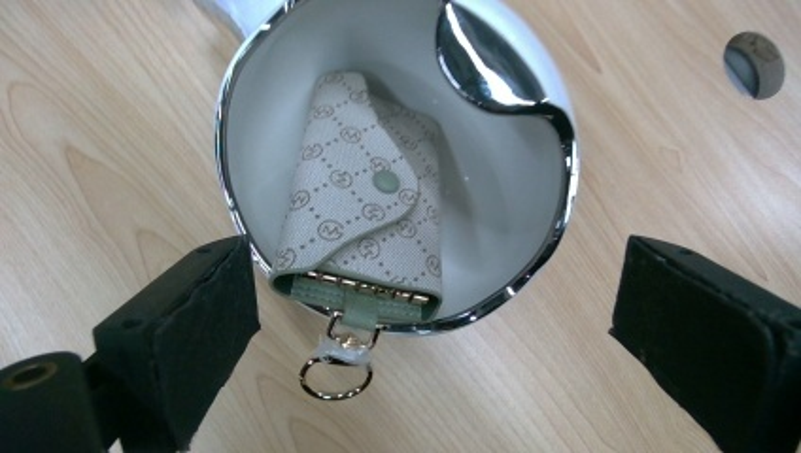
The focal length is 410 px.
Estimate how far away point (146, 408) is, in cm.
6.0
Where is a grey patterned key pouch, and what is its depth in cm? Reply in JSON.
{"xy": [357, 263], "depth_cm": 14.3}
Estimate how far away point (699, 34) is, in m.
0.280
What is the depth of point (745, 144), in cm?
27.7
